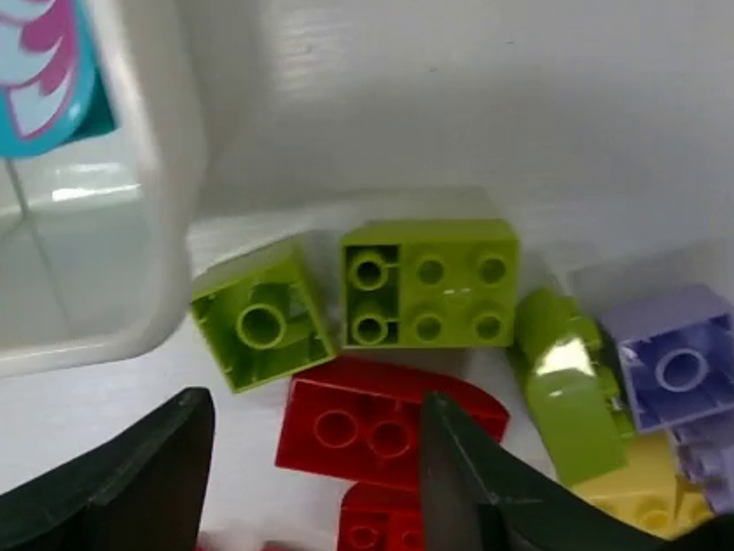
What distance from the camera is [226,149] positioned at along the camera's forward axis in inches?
7.51

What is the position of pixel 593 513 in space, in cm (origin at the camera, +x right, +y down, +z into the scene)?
(2.7, 2.8, 8.1)

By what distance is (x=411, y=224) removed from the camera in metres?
0.195

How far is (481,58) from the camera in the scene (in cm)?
18.5

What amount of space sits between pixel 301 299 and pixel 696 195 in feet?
0.375

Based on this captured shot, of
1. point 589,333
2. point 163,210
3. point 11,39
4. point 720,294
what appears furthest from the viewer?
point 720,294

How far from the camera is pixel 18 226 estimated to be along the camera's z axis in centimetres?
18.7

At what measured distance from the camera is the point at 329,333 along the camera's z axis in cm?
20.5

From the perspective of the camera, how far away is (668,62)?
0.186 m

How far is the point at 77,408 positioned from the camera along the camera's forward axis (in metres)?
0.216

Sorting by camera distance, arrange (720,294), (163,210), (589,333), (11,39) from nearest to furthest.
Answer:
(163,210), (11,39), (589,333), (720,294)

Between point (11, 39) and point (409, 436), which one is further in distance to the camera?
point (409, 436)

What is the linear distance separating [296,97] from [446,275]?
62 mm

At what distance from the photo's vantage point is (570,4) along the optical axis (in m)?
0.181

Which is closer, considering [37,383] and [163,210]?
[163,210]

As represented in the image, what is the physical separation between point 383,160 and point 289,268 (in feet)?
0.132

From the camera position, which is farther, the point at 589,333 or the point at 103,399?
the point at 103,399

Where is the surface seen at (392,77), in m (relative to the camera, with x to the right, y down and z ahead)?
(0.006, -0.052, 0.186)

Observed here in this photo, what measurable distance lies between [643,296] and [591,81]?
6.5 centimetres

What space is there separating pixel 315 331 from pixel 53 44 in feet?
0.316

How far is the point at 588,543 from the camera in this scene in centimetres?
6.8

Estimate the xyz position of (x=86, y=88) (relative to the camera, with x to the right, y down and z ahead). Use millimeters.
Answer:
(-52, -35, 127)

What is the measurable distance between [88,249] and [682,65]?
6.20 inches
